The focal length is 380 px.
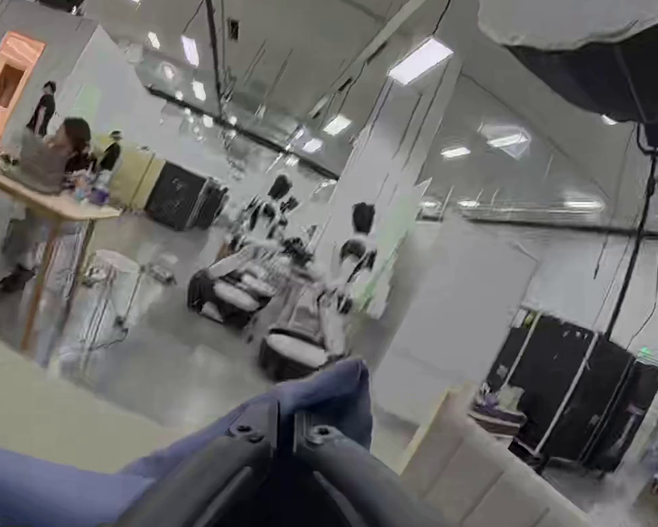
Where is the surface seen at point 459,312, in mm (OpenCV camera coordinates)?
(1084, 412, 3073)

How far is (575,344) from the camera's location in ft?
11.172

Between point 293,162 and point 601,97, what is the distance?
7.349m

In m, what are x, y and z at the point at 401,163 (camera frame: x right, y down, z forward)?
(1.177, -1.589, 5.947)

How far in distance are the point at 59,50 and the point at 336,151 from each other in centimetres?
580.5

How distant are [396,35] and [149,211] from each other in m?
5.813

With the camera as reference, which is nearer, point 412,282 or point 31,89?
point 412,282

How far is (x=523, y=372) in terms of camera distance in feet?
12.839

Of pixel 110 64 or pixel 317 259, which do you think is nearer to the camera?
pixel 317 259

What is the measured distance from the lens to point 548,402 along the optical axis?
339.6 cm

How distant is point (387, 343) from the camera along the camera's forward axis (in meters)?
3.103

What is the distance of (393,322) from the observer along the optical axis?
319.0 cm

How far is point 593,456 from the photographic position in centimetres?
340.1

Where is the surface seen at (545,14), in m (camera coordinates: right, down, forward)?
(0.549, -0.593, 0.716)

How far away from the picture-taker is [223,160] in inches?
299.92

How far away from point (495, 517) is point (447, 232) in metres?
2.541

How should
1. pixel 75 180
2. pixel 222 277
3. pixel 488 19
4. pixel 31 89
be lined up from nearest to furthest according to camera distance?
pixel 488 19
pixel 75 180
pixel 222 277
pixel 31 89

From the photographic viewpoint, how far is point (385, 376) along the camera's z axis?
3.059 metres

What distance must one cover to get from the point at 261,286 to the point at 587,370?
3523 millimetres

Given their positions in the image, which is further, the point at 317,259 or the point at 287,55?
the point at 287,55

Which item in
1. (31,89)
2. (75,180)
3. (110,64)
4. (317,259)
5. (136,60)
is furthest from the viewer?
(136,60)

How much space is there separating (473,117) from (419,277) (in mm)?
5015

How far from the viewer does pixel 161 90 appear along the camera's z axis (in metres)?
7.352
